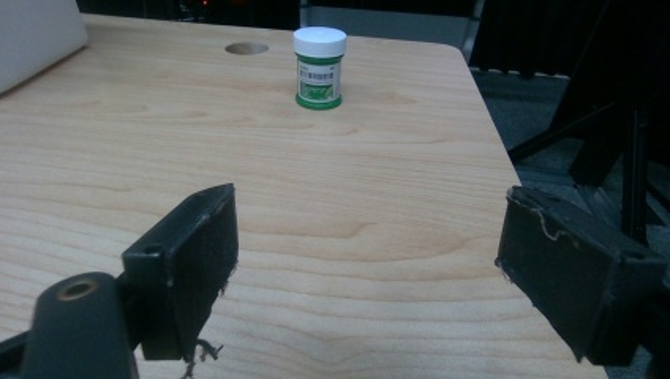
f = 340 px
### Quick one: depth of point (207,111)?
26.8 cm

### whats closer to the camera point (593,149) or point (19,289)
point (19,289)

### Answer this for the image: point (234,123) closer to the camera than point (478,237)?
no

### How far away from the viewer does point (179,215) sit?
7.8 cm

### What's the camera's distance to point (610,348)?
6.8 cm

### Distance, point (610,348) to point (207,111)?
26.9 cm

